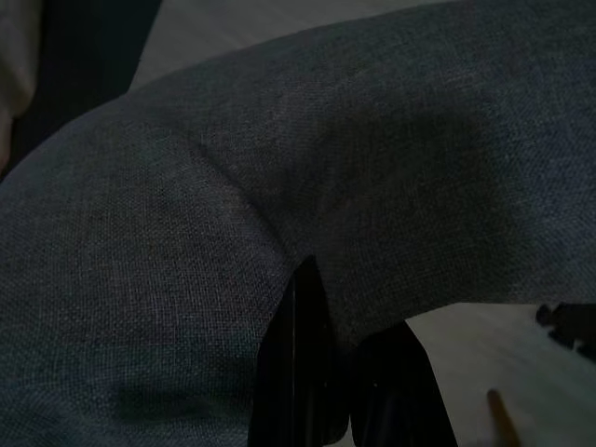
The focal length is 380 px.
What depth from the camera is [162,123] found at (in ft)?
0.400

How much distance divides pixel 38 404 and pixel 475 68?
0.124 meters

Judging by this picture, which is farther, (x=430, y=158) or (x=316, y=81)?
(x=316, y=81)

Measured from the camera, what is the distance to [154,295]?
9.1 centimetres

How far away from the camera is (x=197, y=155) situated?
0.113 m

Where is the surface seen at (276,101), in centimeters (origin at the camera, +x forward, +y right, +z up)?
(11.3, -0.7, 3.5)

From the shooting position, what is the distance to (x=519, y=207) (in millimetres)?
63

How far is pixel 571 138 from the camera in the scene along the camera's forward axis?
0.214ft

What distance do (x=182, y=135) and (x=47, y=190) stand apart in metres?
0.043

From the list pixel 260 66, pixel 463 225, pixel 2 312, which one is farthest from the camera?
pixel 260 66

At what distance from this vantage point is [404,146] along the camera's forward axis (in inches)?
3.25

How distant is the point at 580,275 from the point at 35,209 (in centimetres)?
13.2

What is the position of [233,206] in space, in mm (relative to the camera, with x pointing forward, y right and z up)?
(105, -18, 4)

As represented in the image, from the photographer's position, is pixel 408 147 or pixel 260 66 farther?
pixel 260 66

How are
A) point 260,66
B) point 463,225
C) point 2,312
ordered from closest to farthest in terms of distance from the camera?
point 463,225, point 2,312, point 260,66

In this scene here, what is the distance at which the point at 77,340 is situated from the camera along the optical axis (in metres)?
0.089

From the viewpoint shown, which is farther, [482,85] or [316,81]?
[316,81]

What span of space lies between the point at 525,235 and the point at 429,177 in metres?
0.020

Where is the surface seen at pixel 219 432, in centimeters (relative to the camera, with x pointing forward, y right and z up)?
(9.4, -2.0, -5.3)

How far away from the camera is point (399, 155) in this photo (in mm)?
83

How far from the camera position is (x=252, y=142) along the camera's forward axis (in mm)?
113

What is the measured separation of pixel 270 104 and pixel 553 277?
8.5 centimetres
